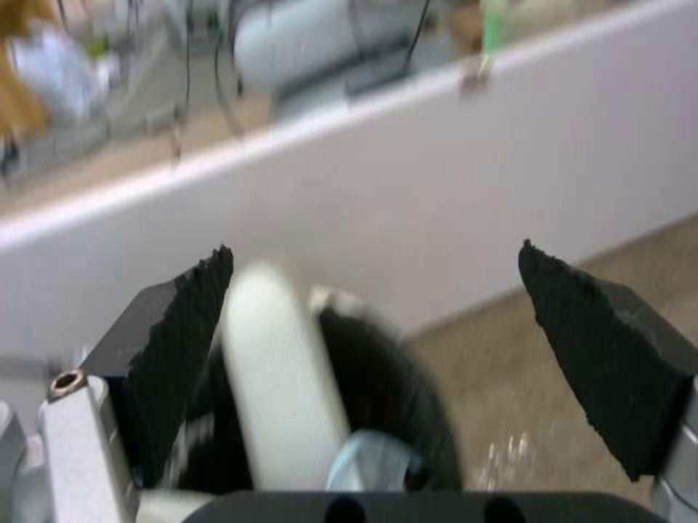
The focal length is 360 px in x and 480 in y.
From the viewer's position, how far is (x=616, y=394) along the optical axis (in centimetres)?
8.4

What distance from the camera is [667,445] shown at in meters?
0.07

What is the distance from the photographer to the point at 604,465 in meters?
0.54

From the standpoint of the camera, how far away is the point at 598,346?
9.0 cm

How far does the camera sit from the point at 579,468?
0.54 m

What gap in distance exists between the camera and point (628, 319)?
0.08 metres

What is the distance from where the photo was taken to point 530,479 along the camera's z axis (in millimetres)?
544

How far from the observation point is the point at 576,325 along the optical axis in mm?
98

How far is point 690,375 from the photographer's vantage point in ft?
0.23
